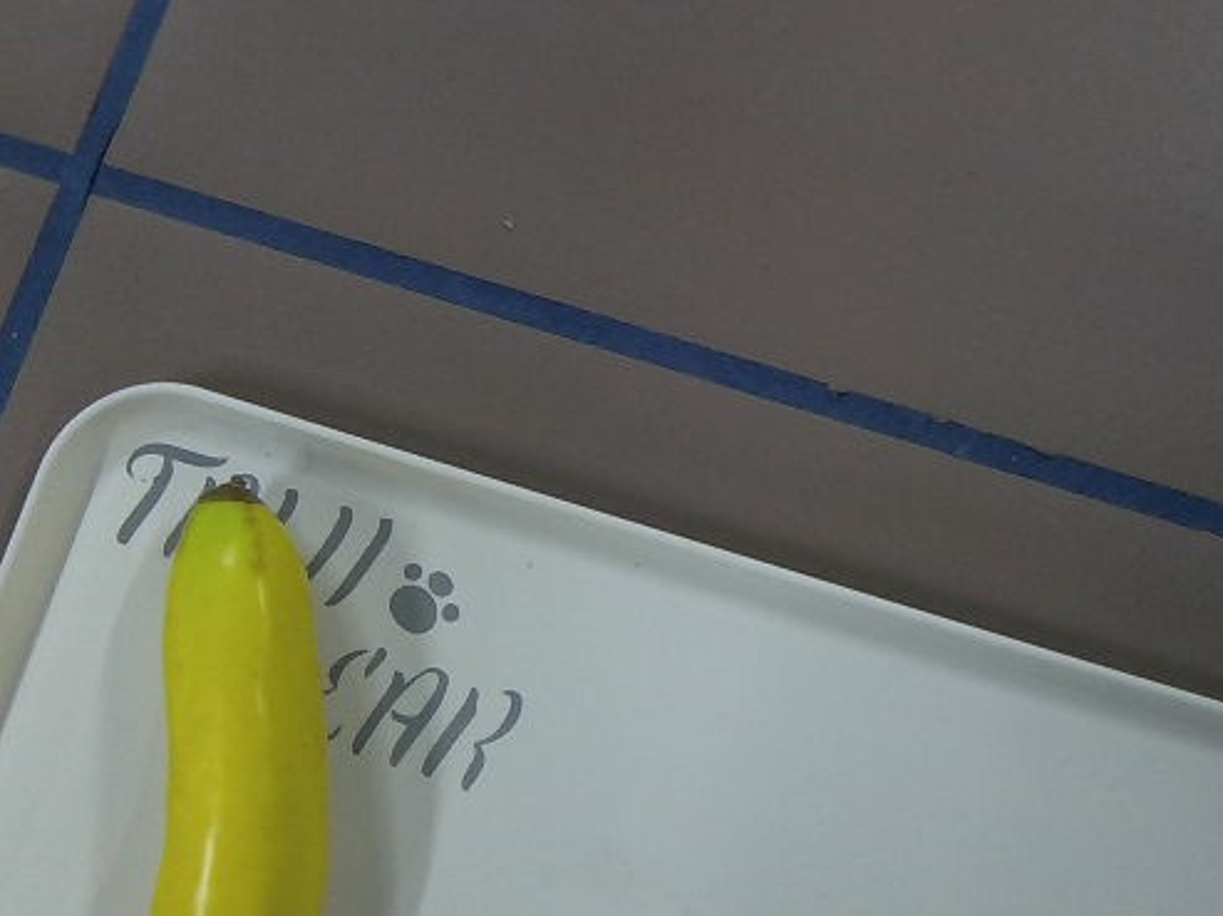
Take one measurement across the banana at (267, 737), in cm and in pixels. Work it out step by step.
Real size ≈ 3.8 cm
Endpoints: (170, 729), (323, 743)
Size in pixels = sqrt((323 - 170)^2 + (743 - 729)^2) = 154 px
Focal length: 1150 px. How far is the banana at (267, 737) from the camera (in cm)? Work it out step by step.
Distance from the camera = focal length * real size / size in pixels = 1150 * 3.8 / 154 = 28.4 cm
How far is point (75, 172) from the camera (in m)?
0.347
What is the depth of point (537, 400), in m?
0.340
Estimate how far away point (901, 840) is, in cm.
32.1
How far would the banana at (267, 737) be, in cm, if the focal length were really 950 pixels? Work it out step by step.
Distance from the camera = focal length * real size / size in pixels = 950 * 3.8 / 154 = 23.4 cm
